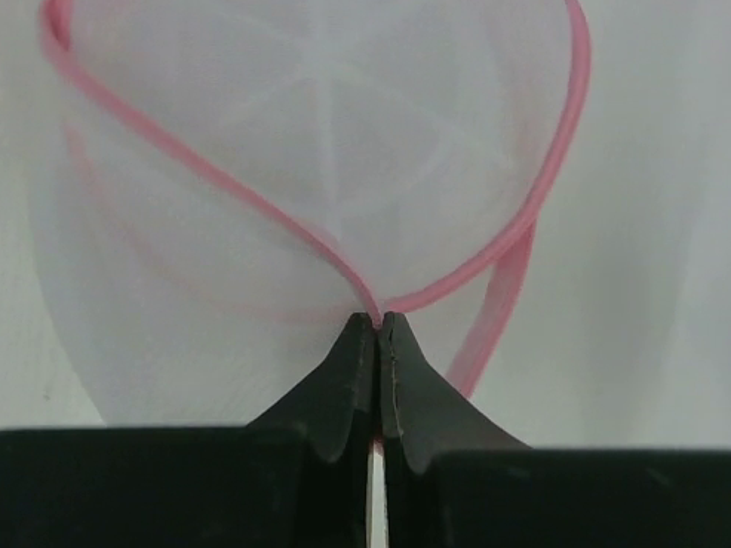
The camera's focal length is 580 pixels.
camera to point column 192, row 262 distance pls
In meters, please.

0.209 m or so.

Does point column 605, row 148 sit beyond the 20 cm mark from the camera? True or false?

True.

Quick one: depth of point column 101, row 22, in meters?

Looks like 0.200 m.

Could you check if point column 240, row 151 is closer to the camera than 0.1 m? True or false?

False.

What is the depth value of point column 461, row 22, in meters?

Depth: 0.231 m.

